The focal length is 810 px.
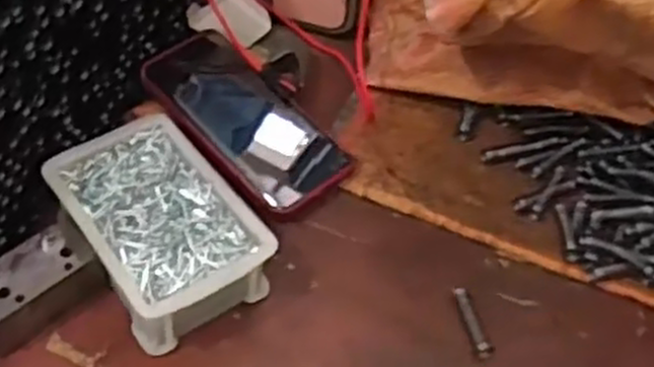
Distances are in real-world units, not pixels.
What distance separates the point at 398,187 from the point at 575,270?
0.129 metres

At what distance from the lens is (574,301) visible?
0.545m

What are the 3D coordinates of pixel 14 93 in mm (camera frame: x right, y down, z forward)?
(-198, -57, 494)

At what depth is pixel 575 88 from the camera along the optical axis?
592 mm

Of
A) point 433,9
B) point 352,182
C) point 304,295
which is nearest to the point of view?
point 433,9

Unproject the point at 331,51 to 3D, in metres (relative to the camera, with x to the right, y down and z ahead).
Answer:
(0.002, -0.111, 0.678)

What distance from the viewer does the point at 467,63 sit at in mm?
644

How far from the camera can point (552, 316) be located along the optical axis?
1.747ft

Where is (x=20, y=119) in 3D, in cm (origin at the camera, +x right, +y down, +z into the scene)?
(-19.7, -4.1, 50.0)

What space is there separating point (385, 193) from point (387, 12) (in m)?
0.184

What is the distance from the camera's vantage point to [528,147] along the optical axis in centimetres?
62.4

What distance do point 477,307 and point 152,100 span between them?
0.279m

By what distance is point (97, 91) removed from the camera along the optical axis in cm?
57.9

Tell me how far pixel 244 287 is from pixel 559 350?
0.646 ft

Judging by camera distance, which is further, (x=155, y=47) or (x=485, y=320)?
(x=155, y=47)

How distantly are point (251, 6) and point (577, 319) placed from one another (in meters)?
0.337

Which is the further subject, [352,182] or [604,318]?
[352,182]

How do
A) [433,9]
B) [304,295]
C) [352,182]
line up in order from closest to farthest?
1. [433,9]
2. [304,295]
3. [352,182]

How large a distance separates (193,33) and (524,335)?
0.338 metres

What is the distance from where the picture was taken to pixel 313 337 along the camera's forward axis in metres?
0.515

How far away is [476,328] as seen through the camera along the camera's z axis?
52.1cm

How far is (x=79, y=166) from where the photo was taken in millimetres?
525

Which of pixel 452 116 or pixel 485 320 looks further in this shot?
pixel 452 116
